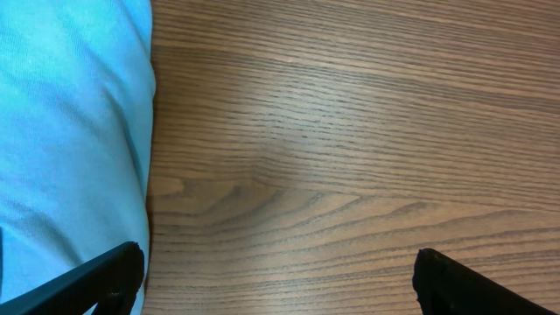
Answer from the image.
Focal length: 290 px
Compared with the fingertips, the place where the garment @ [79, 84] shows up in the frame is higher.
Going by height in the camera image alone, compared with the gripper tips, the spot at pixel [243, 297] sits lower.
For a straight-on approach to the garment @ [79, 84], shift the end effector 119 millimeters to the left and 38 millimeters up.
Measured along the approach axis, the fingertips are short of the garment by 99 millimeters.
